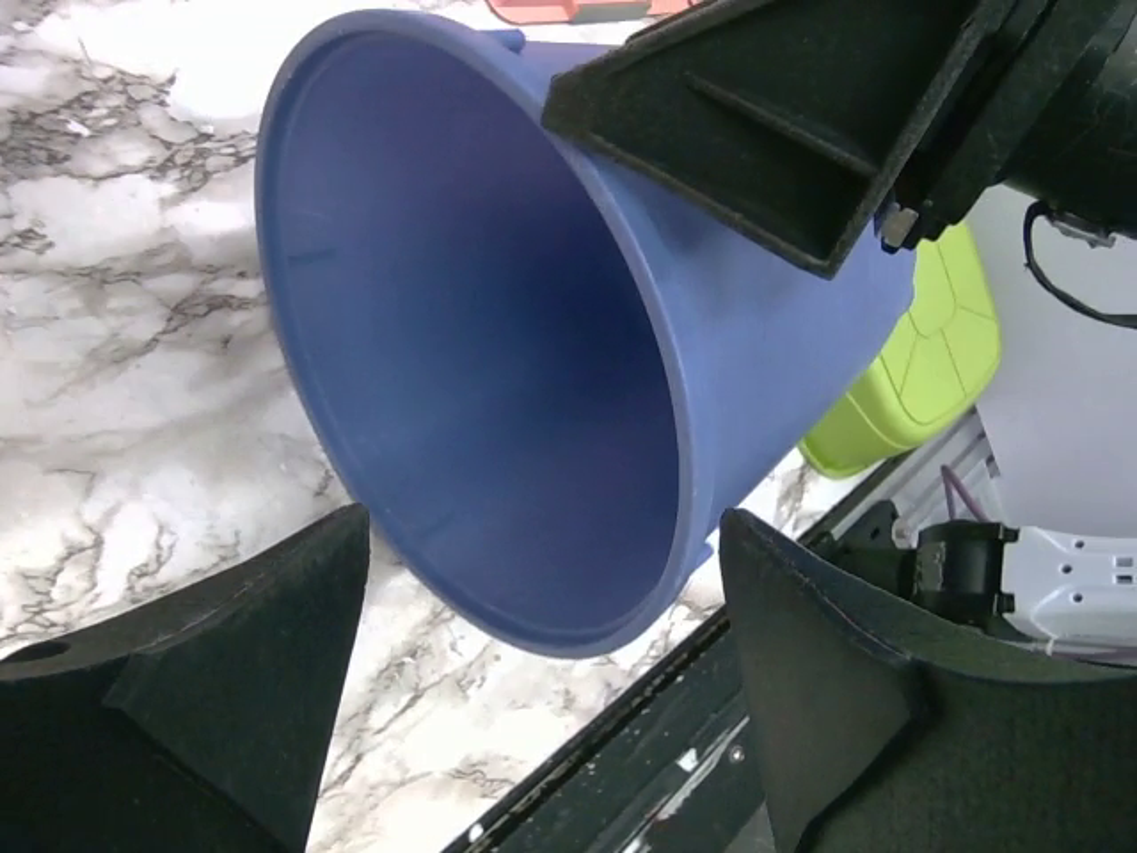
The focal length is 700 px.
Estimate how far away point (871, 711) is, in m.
0.074
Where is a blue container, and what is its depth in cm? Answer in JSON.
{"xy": [551, 368], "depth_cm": 35.6}
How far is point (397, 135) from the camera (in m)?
0.265
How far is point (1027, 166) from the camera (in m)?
0.162
